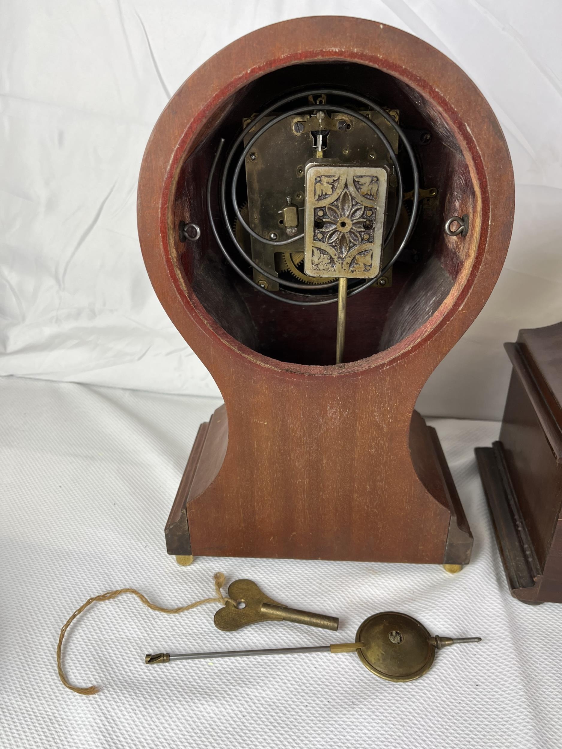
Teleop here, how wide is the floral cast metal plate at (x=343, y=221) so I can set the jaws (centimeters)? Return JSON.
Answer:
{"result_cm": 3.8}
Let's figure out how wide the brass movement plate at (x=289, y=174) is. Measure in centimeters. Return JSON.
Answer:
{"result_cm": 9.6}
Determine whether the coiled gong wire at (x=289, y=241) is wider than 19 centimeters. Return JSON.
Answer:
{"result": false}
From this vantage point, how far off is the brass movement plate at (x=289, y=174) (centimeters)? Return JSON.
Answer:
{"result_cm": 55.0}
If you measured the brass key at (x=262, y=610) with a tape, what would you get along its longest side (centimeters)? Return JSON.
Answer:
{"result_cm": 6.4}
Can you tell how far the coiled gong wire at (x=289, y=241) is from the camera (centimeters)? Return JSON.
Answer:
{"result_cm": 53.5}
